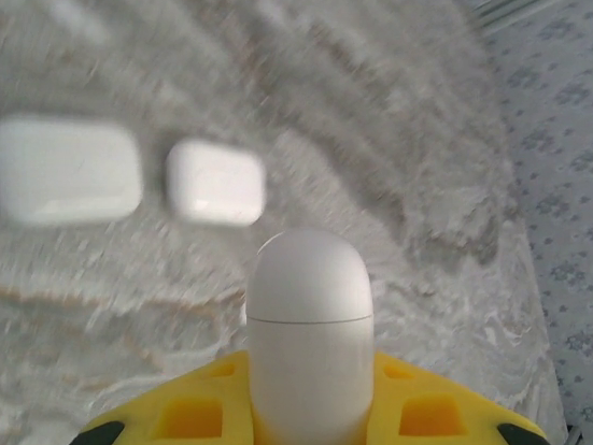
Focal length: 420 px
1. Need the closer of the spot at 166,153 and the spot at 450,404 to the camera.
the spot at 450,404
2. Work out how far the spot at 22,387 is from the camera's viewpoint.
162mm
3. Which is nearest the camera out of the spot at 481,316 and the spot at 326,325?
the spot at 326,325
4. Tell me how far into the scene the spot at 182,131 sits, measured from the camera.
238mm
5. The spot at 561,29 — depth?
697mm
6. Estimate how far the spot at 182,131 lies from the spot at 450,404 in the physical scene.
209mm
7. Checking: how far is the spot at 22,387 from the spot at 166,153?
126mm
